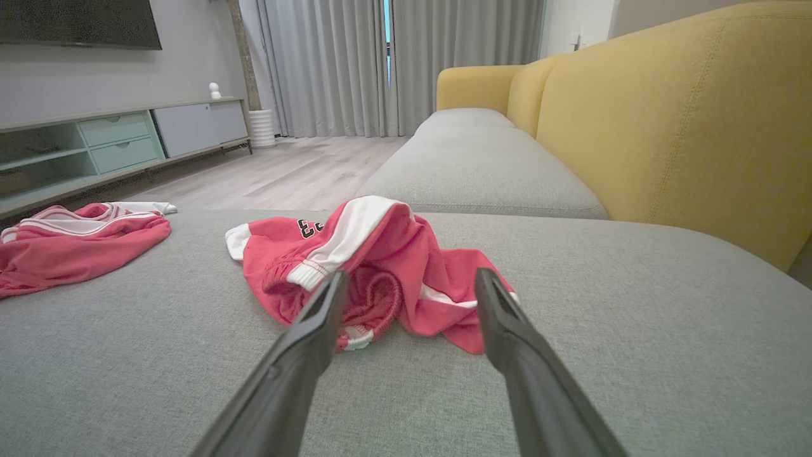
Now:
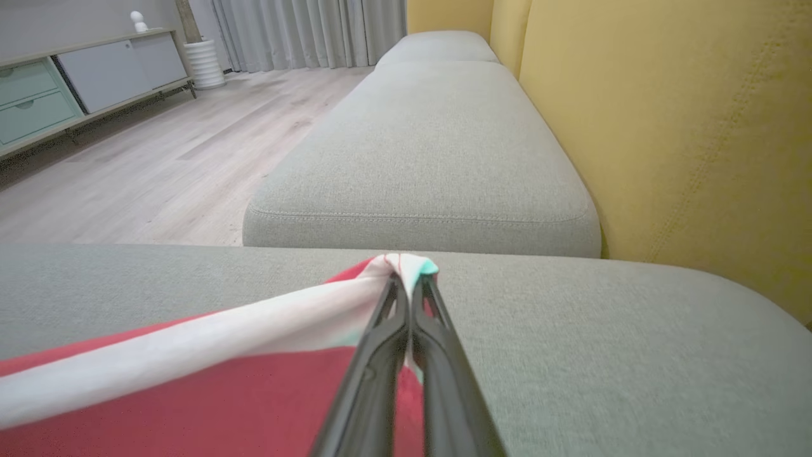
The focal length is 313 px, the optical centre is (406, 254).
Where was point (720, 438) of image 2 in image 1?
[679, 261]
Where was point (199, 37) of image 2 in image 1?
[259, 106]
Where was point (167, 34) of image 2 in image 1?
[237, 102]
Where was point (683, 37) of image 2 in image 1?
[649, 93]
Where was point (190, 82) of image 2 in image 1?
[248, 141]
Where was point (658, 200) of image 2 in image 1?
[644, 191]
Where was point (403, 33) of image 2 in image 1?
[431, 111]
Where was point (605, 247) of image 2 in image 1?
hidden
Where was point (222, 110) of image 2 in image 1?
[276, 163]
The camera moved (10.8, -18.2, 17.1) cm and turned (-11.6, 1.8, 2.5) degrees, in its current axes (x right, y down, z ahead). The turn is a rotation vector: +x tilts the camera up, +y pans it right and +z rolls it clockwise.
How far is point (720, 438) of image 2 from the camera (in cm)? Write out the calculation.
In image 1: (679, 261)
Lens distortion: too large to triangulate
Depth ~ 17.1 cm
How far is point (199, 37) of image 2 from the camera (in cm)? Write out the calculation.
In image 1: (259, 106)
Lens distortion: too large to triangulate
Depth ~ 261.5 cm
